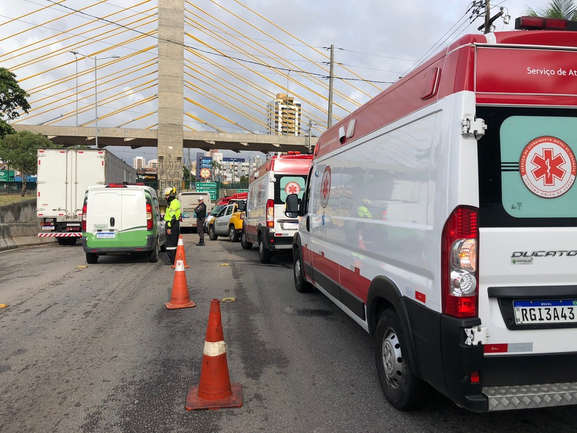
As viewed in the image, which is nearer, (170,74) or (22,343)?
(22,343)

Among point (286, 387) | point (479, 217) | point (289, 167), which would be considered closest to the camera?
point (479, 217)

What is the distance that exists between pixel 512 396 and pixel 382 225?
1.55 meters

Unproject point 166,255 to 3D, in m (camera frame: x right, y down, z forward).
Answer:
(-3.59, 1.15, 13.20)

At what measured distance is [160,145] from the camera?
41062 mm

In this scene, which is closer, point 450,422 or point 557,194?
point 557,194

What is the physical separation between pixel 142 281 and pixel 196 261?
3245mm

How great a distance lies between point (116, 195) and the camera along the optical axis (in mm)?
10992

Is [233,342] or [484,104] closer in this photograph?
[484,104]

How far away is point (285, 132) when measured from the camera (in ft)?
208

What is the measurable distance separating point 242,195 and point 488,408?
2126 centimetres

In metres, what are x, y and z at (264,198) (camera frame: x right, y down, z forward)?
(-0.61, -0.45, 11.23)

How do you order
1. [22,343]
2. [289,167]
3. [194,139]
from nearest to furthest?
[22,343] < [289,167] < [194,139]

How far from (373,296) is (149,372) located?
2.22 meters

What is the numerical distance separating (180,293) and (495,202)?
510 centimetres

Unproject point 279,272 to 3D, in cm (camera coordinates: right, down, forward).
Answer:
(-19, 127, 1016)

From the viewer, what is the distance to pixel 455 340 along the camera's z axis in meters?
2.64

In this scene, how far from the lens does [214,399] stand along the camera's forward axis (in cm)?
354

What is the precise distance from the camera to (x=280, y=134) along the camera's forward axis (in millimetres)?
48688

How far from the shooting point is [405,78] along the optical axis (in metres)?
3.50

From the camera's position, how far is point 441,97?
9.36 feet

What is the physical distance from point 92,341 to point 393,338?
3.51 m

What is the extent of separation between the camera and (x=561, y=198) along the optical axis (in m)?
2.79
